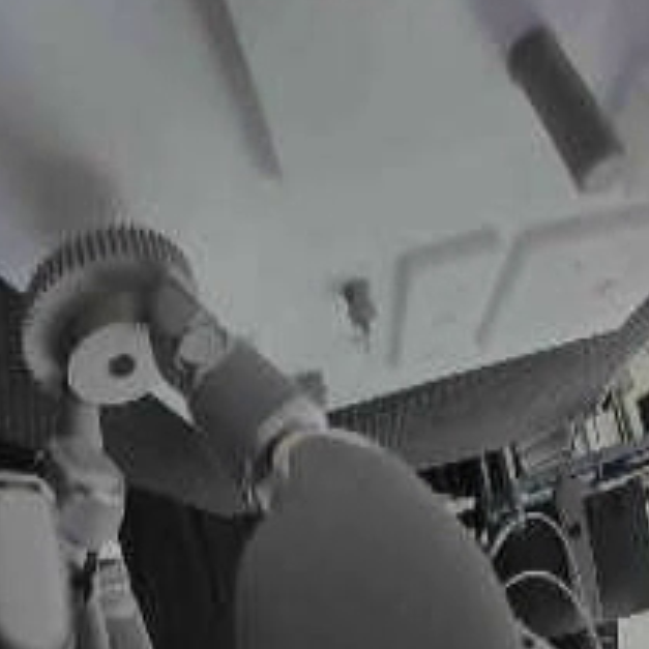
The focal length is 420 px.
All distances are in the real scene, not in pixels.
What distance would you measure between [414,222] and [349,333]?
8.4 centimetres

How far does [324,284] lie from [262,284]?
3.2 cm

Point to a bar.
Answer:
[563,104]

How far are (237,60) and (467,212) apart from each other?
4.67 inches

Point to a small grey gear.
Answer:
(88,318)

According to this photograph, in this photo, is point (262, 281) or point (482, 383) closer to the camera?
point (262, 281)

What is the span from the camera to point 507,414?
0.531 m

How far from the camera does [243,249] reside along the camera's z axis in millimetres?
177

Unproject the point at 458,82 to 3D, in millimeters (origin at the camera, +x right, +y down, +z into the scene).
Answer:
(43, -59, 125)

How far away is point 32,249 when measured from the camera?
132 millimetres

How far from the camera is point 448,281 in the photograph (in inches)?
8.80

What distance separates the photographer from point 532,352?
364 millimetres

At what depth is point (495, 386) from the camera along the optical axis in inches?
16.64

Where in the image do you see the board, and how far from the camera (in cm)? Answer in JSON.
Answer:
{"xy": [156, 79], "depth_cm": 10.7}

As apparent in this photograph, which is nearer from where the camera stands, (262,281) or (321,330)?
(262,281)

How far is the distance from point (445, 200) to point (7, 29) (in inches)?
6.41

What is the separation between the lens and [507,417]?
0.548 m

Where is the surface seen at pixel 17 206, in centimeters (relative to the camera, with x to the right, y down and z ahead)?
(-9.8, -3.9, 11.6)

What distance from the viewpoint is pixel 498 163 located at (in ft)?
0.550

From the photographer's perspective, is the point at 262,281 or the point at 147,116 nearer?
the point at 147,116
